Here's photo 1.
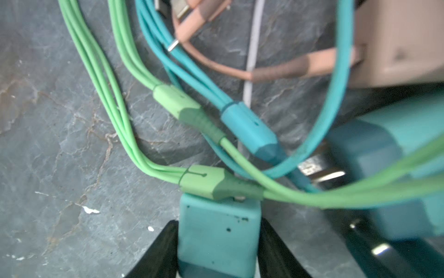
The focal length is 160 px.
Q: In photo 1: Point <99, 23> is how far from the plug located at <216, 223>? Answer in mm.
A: 125 millimeters
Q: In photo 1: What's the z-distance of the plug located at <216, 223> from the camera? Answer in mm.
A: 71 millimeters
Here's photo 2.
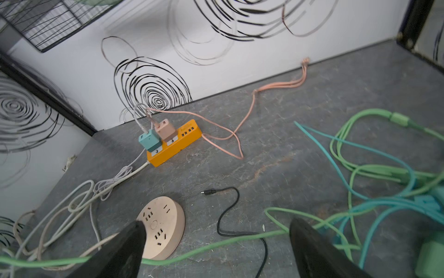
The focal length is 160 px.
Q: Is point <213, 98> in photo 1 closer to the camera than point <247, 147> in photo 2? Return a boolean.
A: true
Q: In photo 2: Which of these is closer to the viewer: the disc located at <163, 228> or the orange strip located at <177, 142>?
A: the disc
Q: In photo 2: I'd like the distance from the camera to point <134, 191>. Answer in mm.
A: 405 millimeters
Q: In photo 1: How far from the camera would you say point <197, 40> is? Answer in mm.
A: 83 millimeters
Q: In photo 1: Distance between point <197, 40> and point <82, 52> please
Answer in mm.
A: 76 millimeters
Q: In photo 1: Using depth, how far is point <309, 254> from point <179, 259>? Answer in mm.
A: 75 millimeters
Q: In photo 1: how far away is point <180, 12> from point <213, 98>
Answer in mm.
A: 37 millimeters
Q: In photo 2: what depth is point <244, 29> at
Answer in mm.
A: 431 millimeters
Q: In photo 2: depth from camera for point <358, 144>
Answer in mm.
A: 260 millimeters
